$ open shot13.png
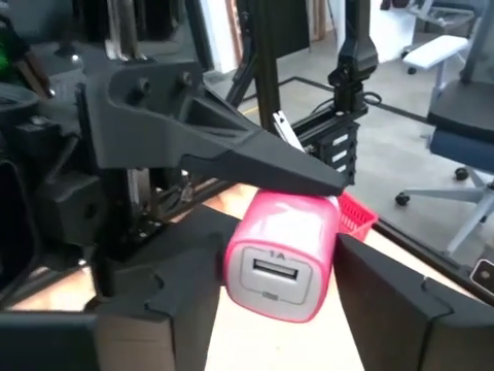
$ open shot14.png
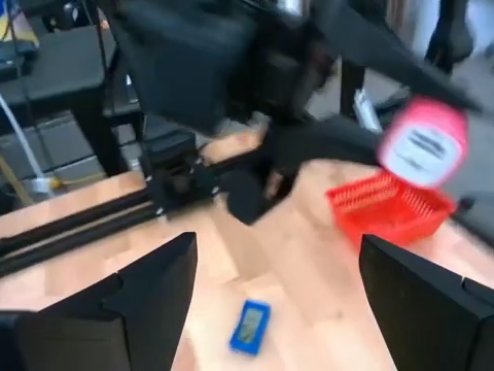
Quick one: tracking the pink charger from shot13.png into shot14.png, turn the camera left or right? right
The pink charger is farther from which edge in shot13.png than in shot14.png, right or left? right
